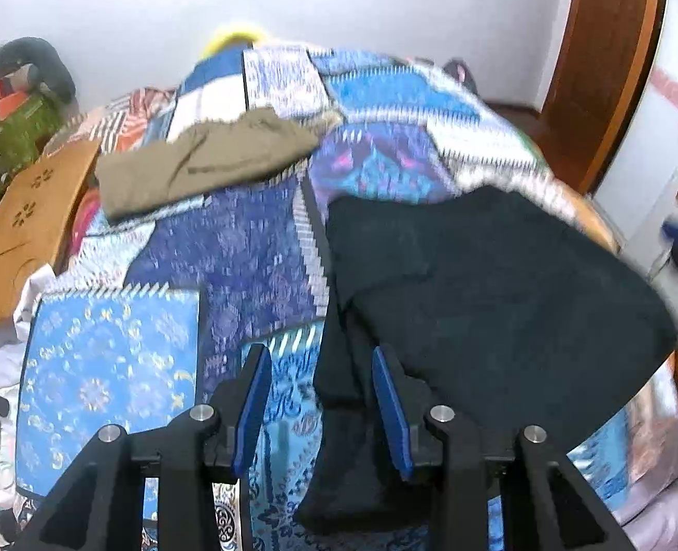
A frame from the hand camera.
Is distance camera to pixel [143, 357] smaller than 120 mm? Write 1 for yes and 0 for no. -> 0
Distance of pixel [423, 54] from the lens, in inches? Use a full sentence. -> The camera sees pixel [423, 54] at a depth of 57.9 in.
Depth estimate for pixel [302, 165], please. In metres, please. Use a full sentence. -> Pixel [302, 165] sits 0.415 m from the camera.
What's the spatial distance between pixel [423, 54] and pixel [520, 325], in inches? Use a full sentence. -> distance from pixel [423, 54] to pixel [520, 325] is roughly 74.7 in
